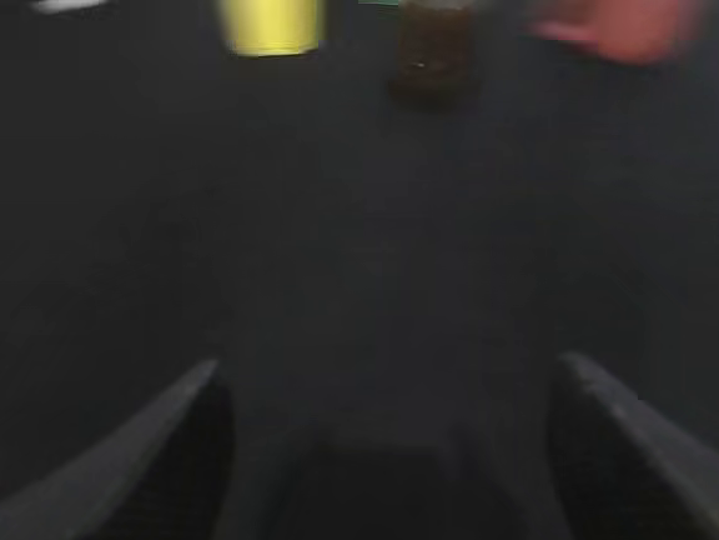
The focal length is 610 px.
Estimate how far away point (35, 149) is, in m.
0.369
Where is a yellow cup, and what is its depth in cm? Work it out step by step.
Pixel: (270, 24)
Edges: (222, 28), (321, 28)
Apparent span = 321 - 222 = 99 px
True span ≈ 7.2 cm
Distance = focal length * true span / apparent span = 610 * 7.2 / 99 = 44.4 cm
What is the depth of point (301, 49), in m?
0.443
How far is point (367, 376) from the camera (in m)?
0.282
